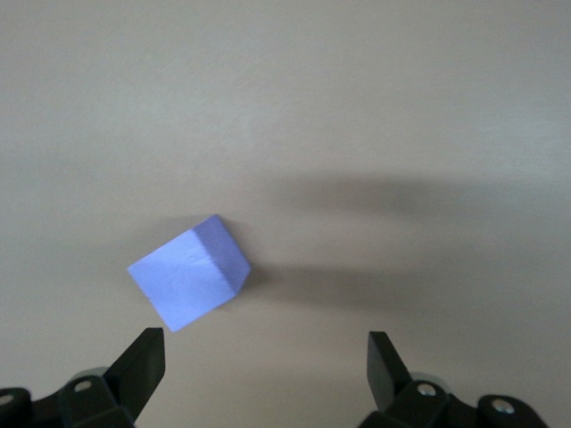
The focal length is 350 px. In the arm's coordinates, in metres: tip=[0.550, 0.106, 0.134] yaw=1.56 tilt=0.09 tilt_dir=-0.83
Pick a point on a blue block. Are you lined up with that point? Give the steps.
Blue block: pixel (199, 269)
Going straight down, the gripper lands at: (286, 265)
Gap right in the image ≈ -0.058 m
Gap up in the image ≈ 0.013 m
Image right, in the arm's axes = (cos(yaw), sin(yaw)) = (cos(1.56), sin(1.56)) = (0.011, 1.000)
Image up, in the arm's axes = (-sin(yaw), cos(yaw)) = (-1.000, 0.011)
Move = gap right × image right + gap up × image up = -0.058 × (0.011, 1.000) + 0.013 × (-1.000, 0.011) = (-0.014, -0.058) m
Target = tip + move = (0.550, 0.106) + (-0.014, -0.058) = (0.536, 0.048) m
Length of the move = √((-0.014)² + (-0.058)²) = 0.060 m
Lined up (within 0.02 m)? 0.060 ≥ 0.02, so no
